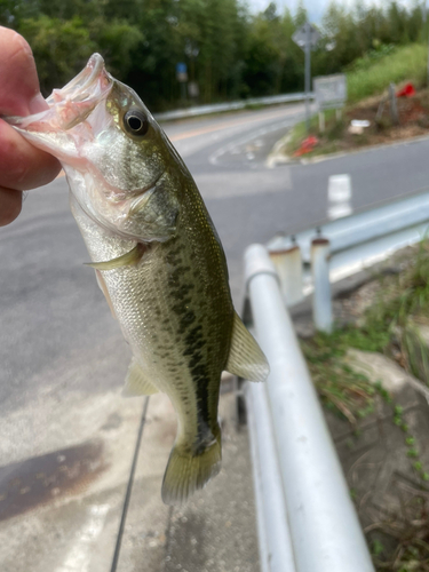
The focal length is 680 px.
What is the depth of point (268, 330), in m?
3.559
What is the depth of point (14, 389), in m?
3.075
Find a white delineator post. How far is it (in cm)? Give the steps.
Position in the image: (322, 285)
Opposite edges: (319, 238), (323, 331)
Size in pixels = sqrt((323 - 319)^2 + (331 - 238)^2) = 93 px
True size: about 65.0 cm
Depth = focal length * true size / size in pixels = 680 * 65.0 / 93 = 475.3 cm
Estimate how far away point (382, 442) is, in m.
4.574
